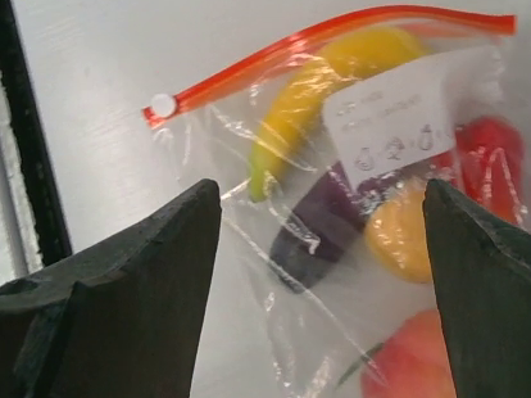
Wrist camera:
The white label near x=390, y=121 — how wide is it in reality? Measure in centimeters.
5.0 cm
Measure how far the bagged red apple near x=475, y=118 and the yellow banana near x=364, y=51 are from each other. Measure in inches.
3.1 in
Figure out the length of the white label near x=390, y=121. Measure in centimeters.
10.4 cm
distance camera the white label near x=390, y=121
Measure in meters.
0.273 m
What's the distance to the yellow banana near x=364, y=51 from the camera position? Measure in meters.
0.309 m
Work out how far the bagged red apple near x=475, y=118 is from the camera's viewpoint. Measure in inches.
11.5 in
